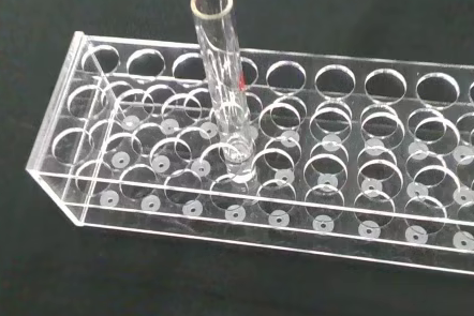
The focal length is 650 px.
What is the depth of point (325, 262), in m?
0.342
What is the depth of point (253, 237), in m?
0.351
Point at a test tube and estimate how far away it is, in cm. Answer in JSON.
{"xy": [211, 2], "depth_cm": 25.1}
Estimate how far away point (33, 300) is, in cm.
34.6
